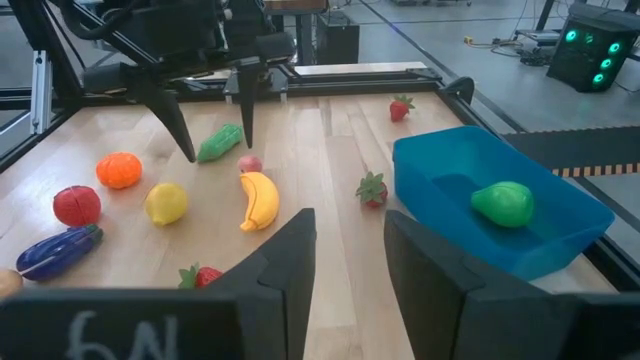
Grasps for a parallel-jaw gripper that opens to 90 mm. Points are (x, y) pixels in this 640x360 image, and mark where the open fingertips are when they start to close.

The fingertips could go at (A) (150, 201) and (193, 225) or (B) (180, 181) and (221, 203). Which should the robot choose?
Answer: A

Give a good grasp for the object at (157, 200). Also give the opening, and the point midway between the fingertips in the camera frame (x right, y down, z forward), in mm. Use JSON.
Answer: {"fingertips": [[141, 224], [198, 203]], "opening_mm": 65, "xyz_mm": [-171, 40, 375]}

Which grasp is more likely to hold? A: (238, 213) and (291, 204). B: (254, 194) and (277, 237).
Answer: A

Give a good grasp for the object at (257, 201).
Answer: [[239, 208], [288, 202]]

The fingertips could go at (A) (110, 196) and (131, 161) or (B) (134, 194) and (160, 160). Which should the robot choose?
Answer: A

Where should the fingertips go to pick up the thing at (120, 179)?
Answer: [[92, 188], [151, 167]]

